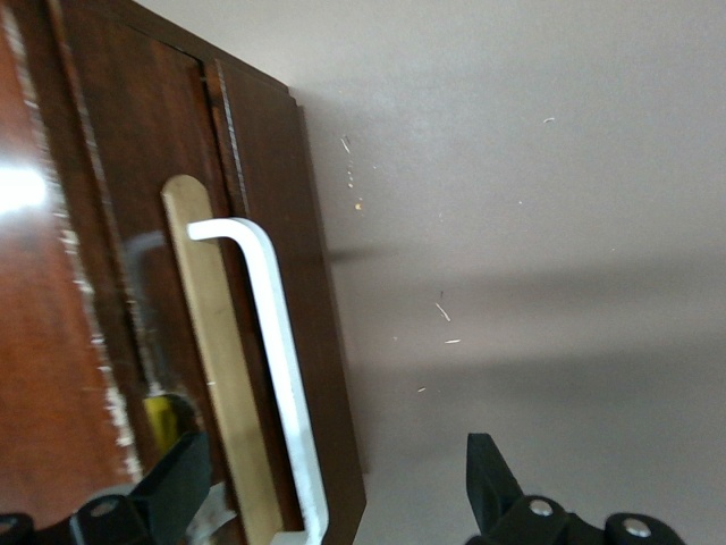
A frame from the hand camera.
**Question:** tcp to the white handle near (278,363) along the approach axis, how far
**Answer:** 2.4 cm

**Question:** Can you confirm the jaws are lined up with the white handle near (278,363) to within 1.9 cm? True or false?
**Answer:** false

